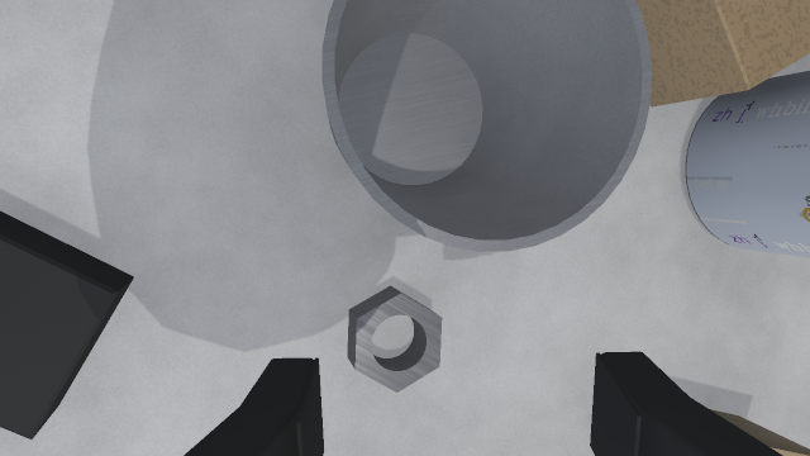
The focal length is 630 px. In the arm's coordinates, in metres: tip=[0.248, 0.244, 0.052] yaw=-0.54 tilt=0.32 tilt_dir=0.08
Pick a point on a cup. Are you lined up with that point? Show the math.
Cup: at (487, 110)
Where the gripper would land: (358, 302)
Offset right in the picture ≈ 0.051 m
Offset up in the picture ≈ 0.073 m
Picture right, in the arm's axes = (cos(yaw), sin(yaw)) = (cos(-0.54), sin(-0.54)) = (0.858, -0.514)
Picture up, in the arm's axes = (-sin(yaw), cos(yaw)) = (0.514, 0.858)
Move = offset right × picture right + offset up × picture up = 0.051 × (0.858, -0.514) + 0.073 × (0.514, 0.858) = (0.081, 0.036) m
Target = tip + move = (0.248, 0.244) + (0.081, 0.036) = (0.329, 0.280) m
Length of the move = √(0.081² + 0.036²) = 0.089 m
Lined up (within 0.02 m)? 0.089 ≥ 0.02, so no
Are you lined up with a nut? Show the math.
Nut: at (409, 360)
Where the gripper would land: (358, 302)
Offset right in the picture ≈ 0.017 m
Offset up in the picture ≈ -0.021 m
Picture right, in the arm's axes = (cos(yaw), sin(yaw)) = (cos(-0.54), sin(-0.54)) = (0.858, -0.514)
Picture up, in the arm's axes = (-sin(yaw), cos(yaw)) = (0.514, 0.858)
Move = offset right × picture right + offset up × picture up = 0.017 × (0.858, -0.514) + (-0.021) × (0.514, 0.858) = (0.004, -0.027) m
Target = tip + move = (0.248, 0.244) + (0.004, -0.027) = (0.252, 0.217) m
Length of the move = √(0.004² + (-0.027)²) = 0.027 m
Lined up (within 0.02 m)? 0.027 ≥ 0.02, so no
